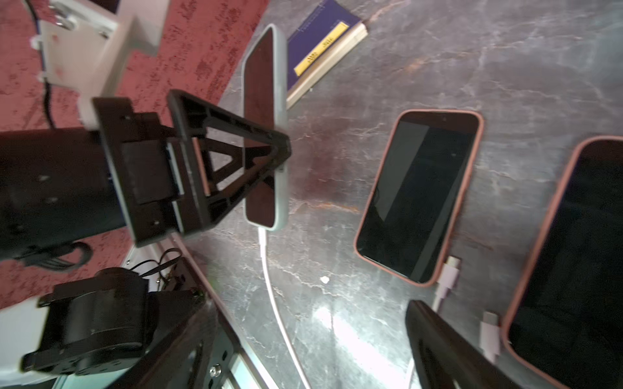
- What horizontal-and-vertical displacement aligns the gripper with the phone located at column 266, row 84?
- Correction is 3.6 centimetres left and 8.1 centimetres up.
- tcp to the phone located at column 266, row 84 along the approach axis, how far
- Looks like 14.0 centimetres.
